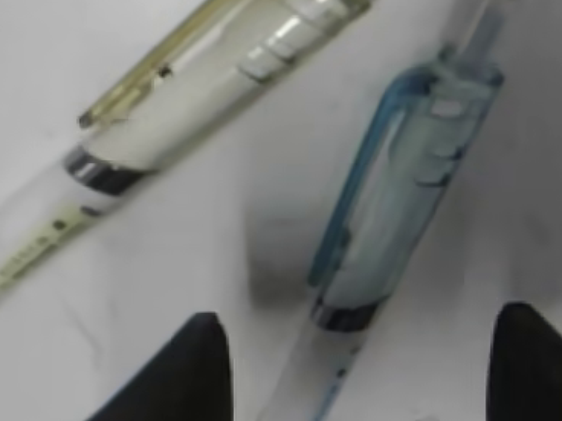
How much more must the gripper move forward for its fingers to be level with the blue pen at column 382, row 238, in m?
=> 0.010 m from the fingertips.
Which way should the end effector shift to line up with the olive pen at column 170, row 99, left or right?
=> From what I can see, left.
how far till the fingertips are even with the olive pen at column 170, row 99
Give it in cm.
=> 0.9 cm forward.
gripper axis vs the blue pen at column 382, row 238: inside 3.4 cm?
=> yes
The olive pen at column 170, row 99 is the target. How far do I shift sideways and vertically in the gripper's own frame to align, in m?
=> The gripper should go 0.028 m left and 0.042 m up.
